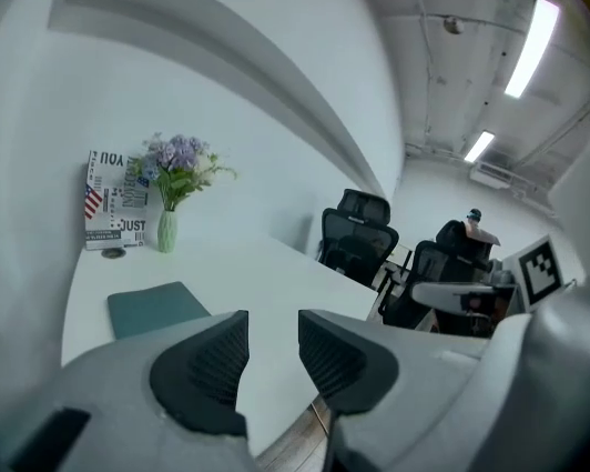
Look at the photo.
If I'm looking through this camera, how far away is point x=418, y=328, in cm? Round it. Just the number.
84
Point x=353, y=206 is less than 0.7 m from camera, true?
no
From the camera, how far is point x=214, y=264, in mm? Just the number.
452
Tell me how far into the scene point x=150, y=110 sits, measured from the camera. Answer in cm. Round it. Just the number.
29
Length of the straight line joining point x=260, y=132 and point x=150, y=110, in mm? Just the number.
422
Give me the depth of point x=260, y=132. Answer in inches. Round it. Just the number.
24
